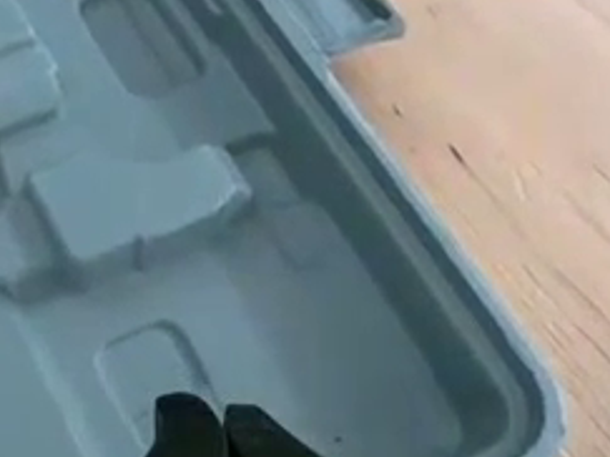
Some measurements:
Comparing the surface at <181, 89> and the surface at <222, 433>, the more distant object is the surface at <181, 89>.
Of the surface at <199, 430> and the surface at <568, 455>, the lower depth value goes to the surface at <199, 430>.
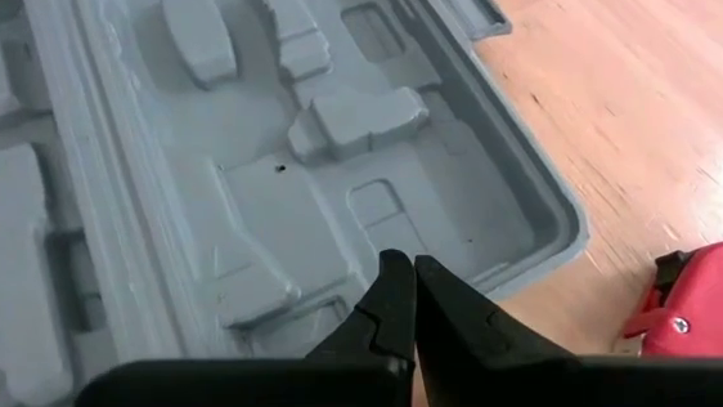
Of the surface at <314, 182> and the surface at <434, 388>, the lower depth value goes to the surface at <434, 388>.
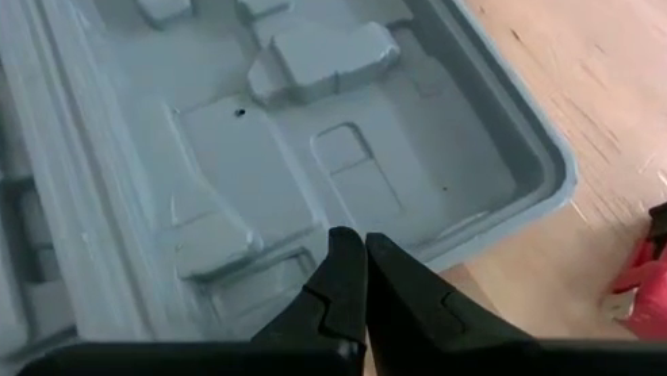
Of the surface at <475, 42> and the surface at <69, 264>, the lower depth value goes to the surface at <69, 264>.
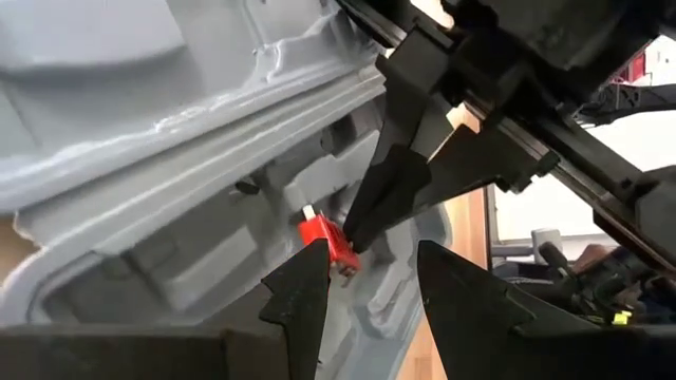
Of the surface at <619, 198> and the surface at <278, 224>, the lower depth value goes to the surface at <619, 198>.
